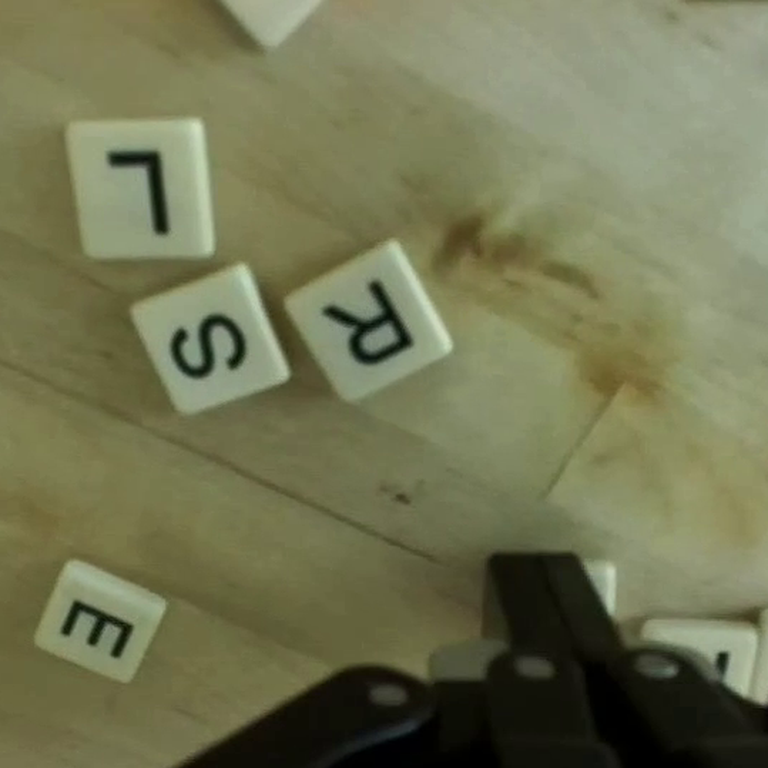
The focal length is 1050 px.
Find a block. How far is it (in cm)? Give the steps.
Location: (366, 318)
Edge pixels: (313, 354), (426, 293)
Size in the image = √((426 − 313)² + (354 − 293)²) = 128 px
Actual size ≈ 1.9 cm
Depth = focal length × actual size ÷ size in the image = 1050 × 1.9 ÷ 128 = 15.6 cm
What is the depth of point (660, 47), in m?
0.135
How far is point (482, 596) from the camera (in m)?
0.178
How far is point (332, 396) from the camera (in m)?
0.162
